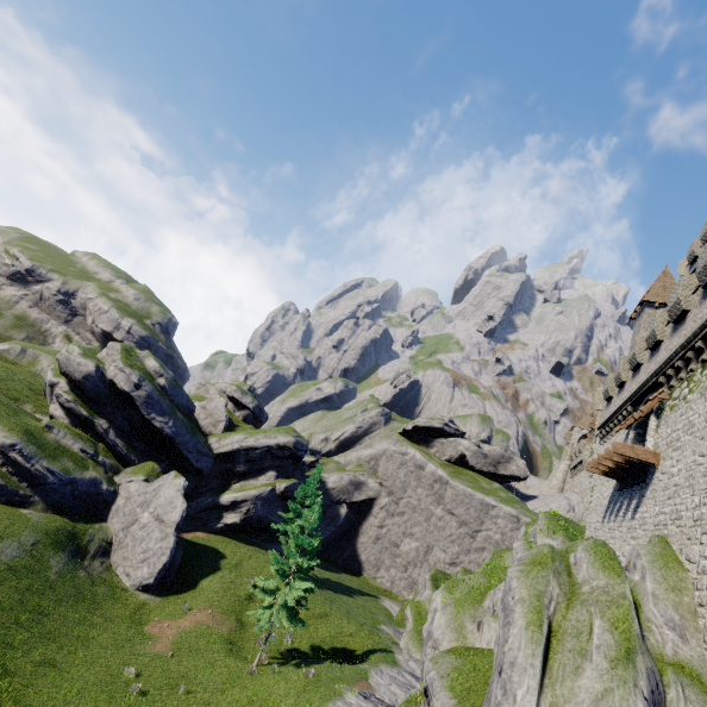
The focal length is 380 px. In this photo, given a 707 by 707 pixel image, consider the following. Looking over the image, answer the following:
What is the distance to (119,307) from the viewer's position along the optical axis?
199 ft

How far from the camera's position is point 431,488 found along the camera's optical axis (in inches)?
1928

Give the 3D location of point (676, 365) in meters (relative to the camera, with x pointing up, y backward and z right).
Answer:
(-0.60, -17.41, 14.68)

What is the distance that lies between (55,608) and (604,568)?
3056 cm

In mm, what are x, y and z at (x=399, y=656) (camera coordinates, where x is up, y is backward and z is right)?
(-23699, -29424, 3560)

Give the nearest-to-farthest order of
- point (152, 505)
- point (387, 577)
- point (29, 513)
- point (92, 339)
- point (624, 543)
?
point (624, 543)
point (29, 513)
point (152, 505)
point (387, 577)
point (92, 339)

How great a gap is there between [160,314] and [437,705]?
6614cm

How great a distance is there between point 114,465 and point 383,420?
4525cm

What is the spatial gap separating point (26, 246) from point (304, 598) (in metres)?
70.8

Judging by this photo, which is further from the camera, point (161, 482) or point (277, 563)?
point (161, 482)

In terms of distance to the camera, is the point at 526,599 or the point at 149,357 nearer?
the point at 526,599

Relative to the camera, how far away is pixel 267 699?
820 inches

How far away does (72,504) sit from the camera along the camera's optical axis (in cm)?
3215

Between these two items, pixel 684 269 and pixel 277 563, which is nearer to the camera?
pixel 277 563

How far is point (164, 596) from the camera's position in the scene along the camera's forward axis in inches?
1183

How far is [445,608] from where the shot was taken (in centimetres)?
2287

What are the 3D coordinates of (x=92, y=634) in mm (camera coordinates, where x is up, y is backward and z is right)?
(-17812, -23682, -16508)

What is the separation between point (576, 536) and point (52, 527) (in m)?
42.2

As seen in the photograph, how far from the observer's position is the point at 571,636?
33.5 ft

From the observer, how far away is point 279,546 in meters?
47.4

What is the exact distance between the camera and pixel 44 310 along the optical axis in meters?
57.3

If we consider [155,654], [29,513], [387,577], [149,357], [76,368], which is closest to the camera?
[155,654]

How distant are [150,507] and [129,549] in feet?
11.2
